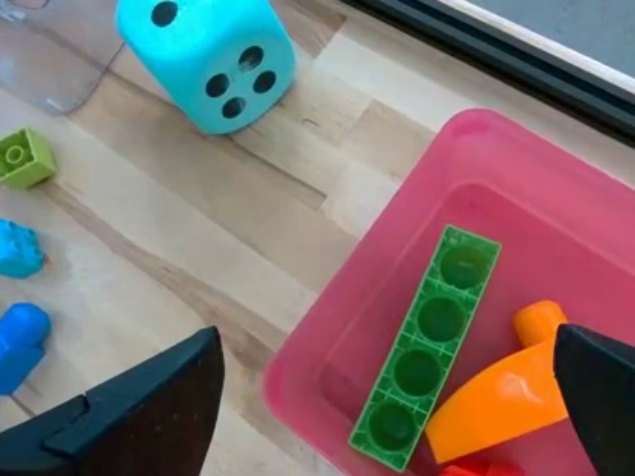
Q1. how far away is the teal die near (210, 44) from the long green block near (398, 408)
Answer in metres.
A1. Approximately 0.222 metres.

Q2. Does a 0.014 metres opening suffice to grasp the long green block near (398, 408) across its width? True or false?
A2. false

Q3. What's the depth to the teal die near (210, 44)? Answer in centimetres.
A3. Roughly 27.3 centimetres.

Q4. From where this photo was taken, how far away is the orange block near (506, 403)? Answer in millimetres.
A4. Roughly 245 millimetres.

